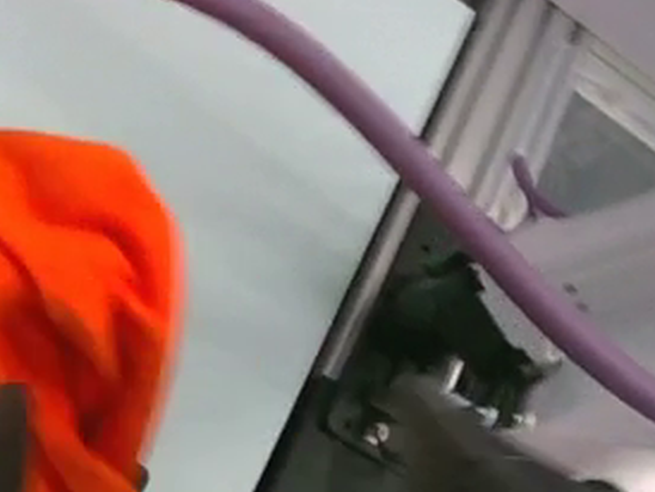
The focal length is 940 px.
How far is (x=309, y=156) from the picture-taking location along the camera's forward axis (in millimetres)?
657

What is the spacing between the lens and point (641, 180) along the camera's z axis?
784mm

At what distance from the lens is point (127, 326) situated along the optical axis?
158 mm

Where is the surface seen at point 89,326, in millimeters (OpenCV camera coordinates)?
(-40, 14, 155)

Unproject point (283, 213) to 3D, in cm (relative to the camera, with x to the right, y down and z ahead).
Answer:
(-3.1, -2.1, 63.6)

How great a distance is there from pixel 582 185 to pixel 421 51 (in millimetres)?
164

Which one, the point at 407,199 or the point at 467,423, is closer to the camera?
the point at 467,423

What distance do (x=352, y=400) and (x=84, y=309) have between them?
470 millimetres

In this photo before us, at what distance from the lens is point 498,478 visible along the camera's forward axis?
10.3cm

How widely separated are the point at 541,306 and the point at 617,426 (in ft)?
0.093

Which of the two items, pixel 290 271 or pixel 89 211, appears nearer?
pixel 89 211

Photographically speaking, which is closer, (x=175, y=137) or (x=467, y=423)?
(x=467, y=423)

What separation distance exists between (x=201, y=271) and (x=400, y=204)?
6.21 inches

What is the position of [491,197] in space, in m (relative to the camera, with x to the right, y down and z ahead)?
(0.120, -0.036, 0.713)

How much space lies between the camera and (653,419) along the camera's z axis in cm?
17.1

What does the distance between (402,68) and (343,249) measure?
0.513ft

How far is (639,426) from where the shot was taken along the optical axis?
176mm

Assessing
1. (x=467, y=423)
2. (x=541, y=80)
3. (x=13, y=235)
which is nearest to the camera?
(x=467, y=423)

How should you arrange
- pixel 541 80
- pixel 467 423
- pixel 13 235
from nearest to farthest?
pixel 467 423
pixel 13 235
pixel 541 80

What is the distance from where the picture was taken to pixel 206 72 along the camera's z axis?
2.094ft

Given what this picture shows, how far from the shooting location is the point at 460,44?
747 mm

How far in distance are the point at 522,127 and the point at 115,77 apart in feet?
1.045

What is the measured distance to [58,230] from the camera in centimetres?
15.8
